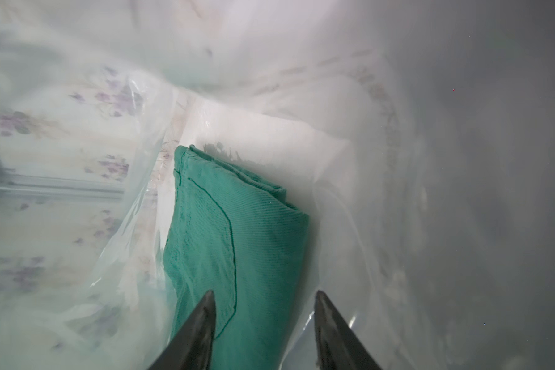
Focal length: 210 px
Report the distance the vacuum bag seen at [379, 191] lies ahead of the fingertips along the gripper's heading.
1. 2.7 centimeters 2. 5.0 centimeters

1

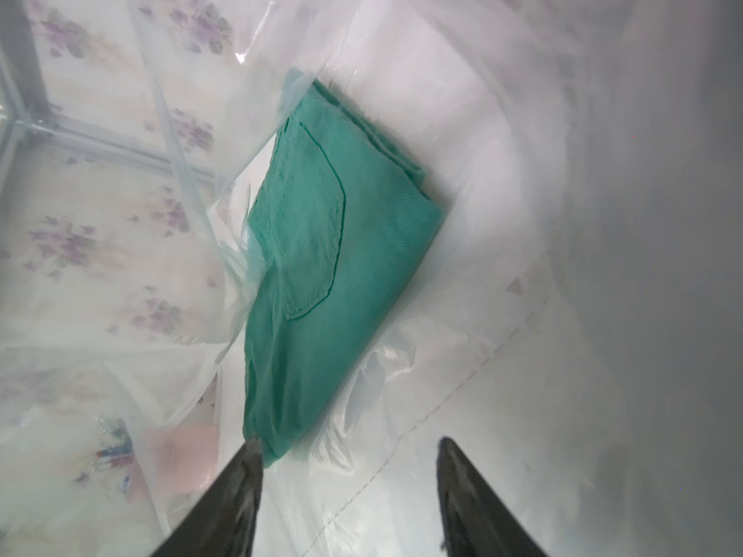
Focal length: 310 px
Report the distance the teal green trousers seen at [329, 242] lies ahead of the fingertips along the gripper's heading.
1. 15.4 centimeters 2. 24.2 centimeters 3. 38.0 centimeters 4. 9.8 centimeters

1

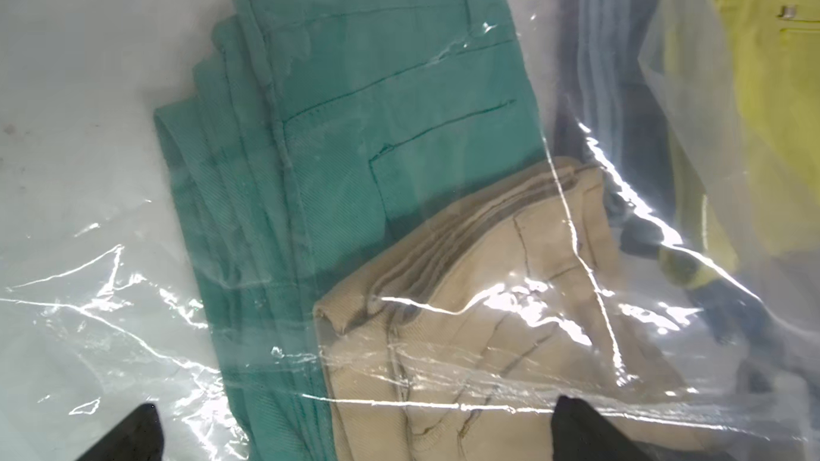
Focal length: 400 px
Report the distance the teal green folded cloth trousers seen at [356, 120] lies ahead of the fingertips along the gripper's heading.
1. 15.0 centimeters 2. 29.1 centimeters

1

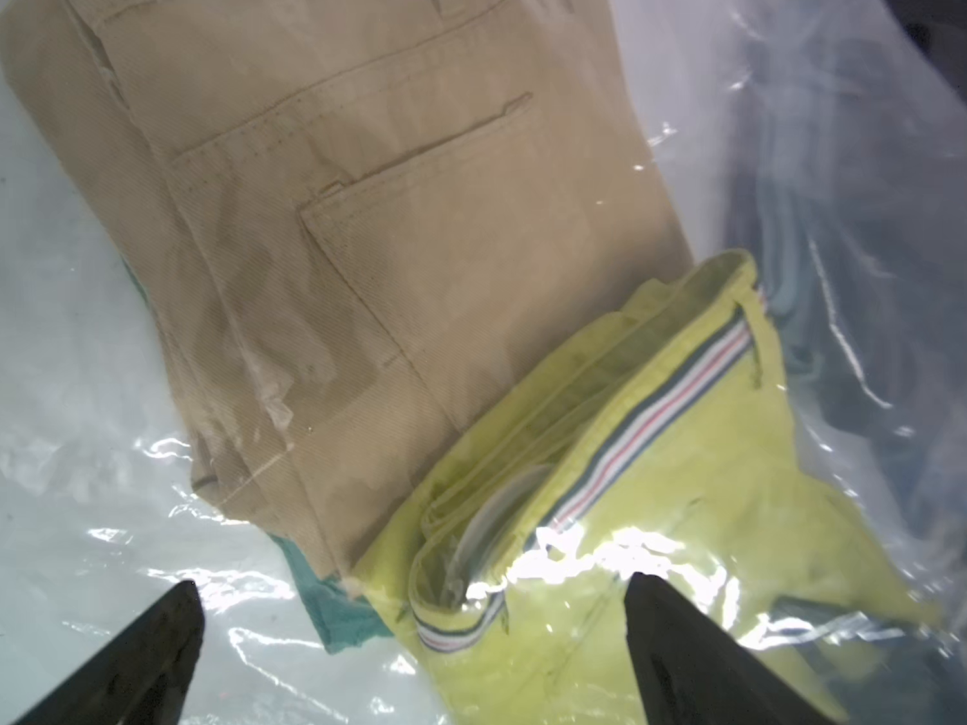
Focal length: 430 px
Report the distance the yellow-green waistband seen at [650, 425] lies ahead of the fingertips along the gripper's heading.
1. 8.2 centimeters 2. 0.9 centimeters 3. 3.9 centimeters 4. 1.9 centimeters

1

